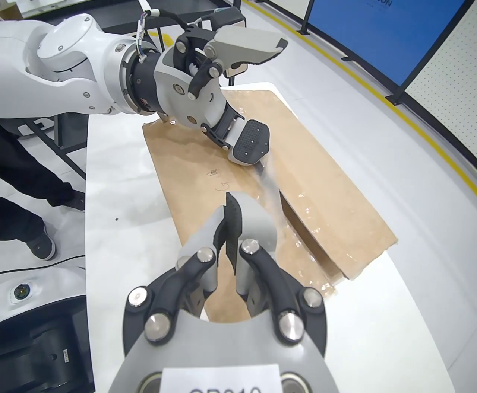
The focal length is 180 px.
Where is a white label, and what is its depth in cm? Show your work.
Pixel: (223, 380)
Opposite edges: (161, 378), (280, 378)
Size in the image = 280 - 161 = 119 px
Real size ≈ 3.4 cm
Distance = focal length × real size / size in the image = 180 × 3.4 / 119 = 5.1 cm
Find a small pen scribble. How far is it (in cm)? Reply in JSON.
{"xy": [215, 172], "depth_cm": 23.1}
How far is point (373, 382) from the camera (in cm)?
27.0
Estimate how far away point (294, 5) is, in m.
2.095
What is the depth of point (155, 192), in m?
0.401
